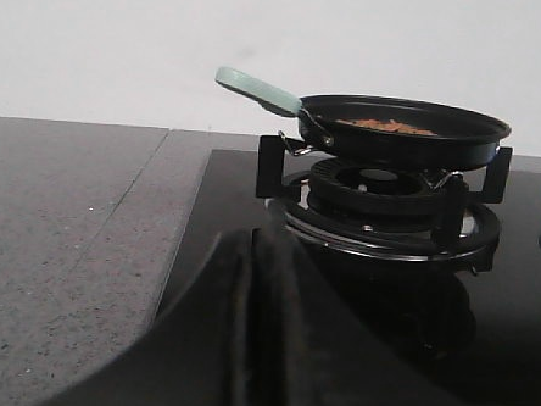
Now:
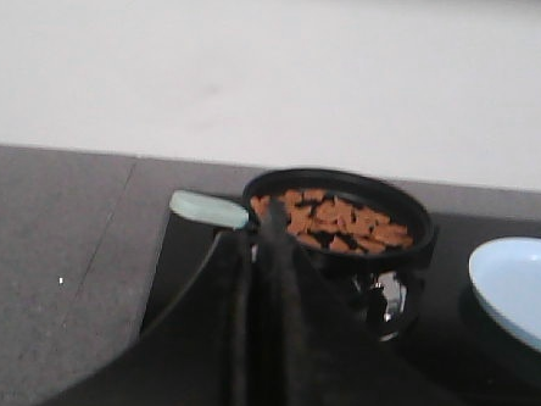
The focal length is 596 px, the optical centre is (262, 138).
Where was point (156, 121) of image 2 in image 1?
[190, 89]
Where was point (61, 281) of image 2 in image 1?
[91, 209]
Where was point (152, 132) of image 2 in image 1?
[186, 101]
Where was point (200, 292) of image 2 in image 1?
on the gripper
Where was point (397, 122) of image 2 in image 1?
[447, 84]
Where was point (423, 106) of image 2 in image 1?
[474, 65]
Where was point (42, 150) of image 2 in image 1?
[70, 122]
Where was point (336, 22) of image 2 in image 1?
out of view
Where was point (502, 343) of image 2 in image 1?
out of view
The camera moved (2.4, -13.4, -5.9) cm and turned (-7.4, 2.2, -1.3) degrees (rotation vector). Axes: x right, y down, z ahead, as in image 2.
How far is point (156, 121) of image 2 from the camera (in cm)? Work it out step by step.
In image 1: (190, 89)
Lens distortion: small
Without the rotation = (190, 89) rotated by (7.4, -2.2, 1.3) degrees = (167, 8)
Shift in y = 8 - 121 = -113 px
Pixels from centre = 8 - 138 = -130 px
Depth = (focal length * move down - pixels from centre * move ahead) / shift = (596 * (-13.4) - (-130) * (-5.9)) / (-113) = (-7986.4 - 767) / (-113) = -8753.4 / (-113) = 77.5 cm
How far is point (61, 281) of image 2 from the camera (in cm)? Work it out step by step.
In image 1: (91, 209)
Lens distortion: small
Without the rotation = (91, 209) rotated by (7.4, -2.2, 1.3) degrees = (66, 128)
Shift in y = 128 - 281 = -153 px
Pixels from centre = 128 - 138 = -10 px
Depth = (focal length * move down - pixels from centre * move ahead) / shift = (596 * (-13.4) - (-10) * (-5.9)) / (-153) = (-7986.4 - 59) / (-153) = -8045.4 / (-153) = 52.6 cm
